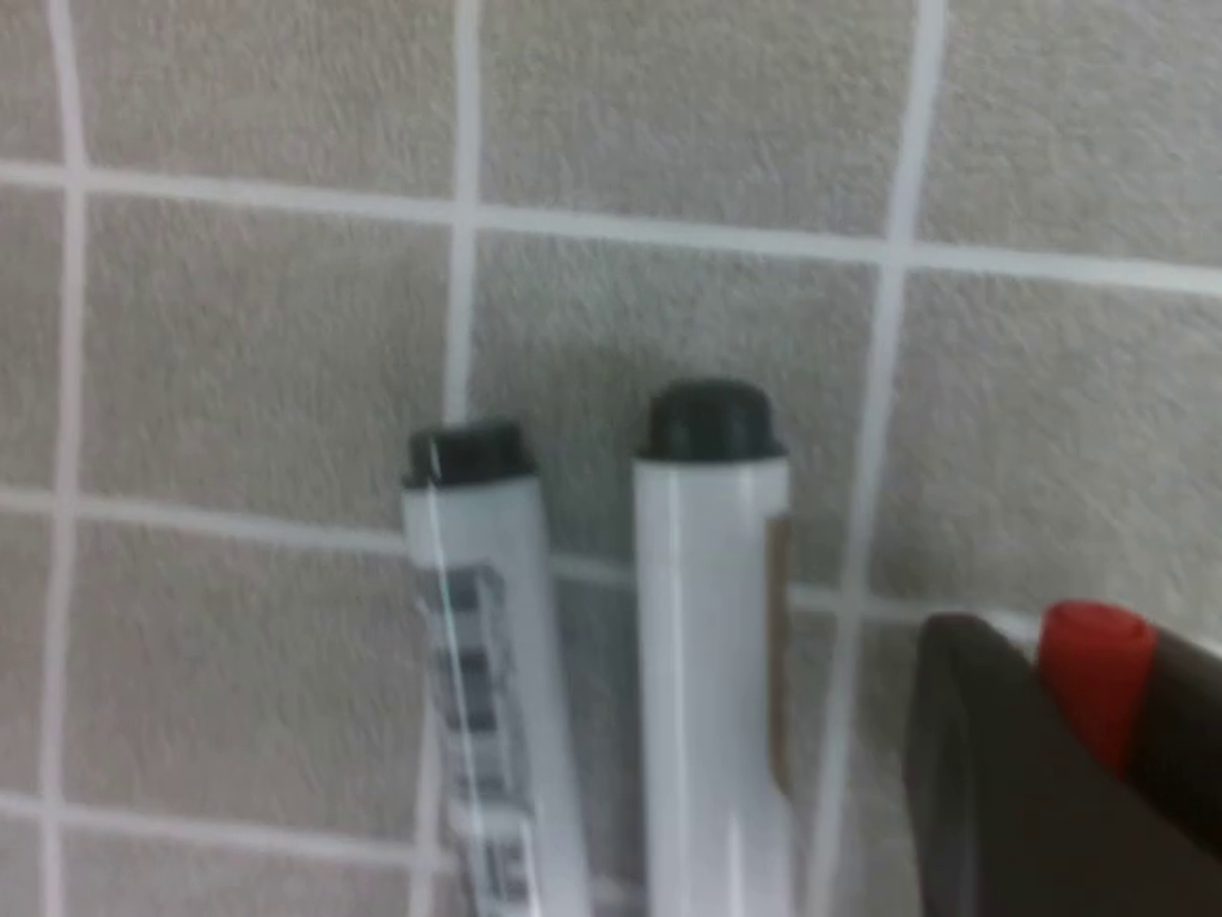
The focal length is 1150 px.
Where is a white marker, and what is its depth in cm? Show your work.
Location: (472, 507)
Endpoints: (432, 683), (561, 666)
Apparent span = √((561 − 432)² + (683 − 666)²) = 130 px
True span ≈ 1.5 cm
Distance from the camera = focal length × true span / apparent span = 1150 × 1.5 / 130 = 13.3 cm
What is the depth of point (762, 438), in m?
0.123
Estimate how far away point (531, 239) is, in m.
0.136
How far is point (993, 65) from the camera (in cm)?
12.5
